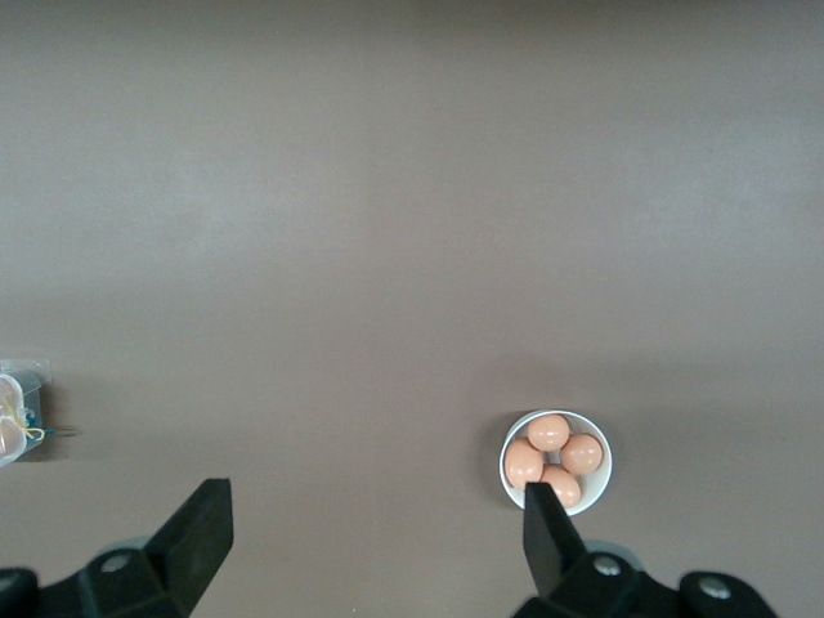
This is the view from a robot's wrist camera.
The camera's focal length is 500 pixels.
Q1. Is the 9.1 cm opening of the gripper too small for the egg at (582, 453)? Answer in JSON.
A1. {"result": false}

Q2. answer left or right: which way must the egg move to be horizontally centred in the image? Answer in JSON.
A2. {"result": "left"}

Q3. How far should the egg at (582, 453) move left/right, up/down and forward/back, in the camera's frame, to reach where the white bowl at (594, 483) is? Report lengths in cm. Positive means right and up and forward. Answer in JSON.
A3. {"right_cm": 1.5, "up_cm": -3.4, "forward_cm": 0.7}

